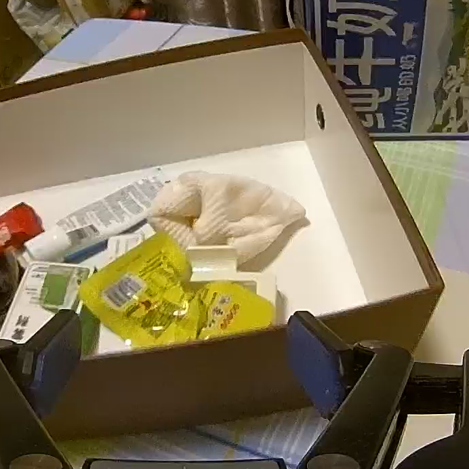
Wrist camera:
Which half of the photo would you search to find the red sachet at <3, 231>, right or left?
Left.

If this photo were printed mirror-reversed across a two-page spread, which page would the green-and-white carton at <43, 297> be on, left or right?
Right.

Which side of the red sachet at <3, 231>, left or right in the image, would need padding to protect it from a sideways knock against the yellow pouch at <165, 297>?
Right.

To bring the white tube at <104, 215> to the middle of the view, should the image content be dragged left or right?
Right.

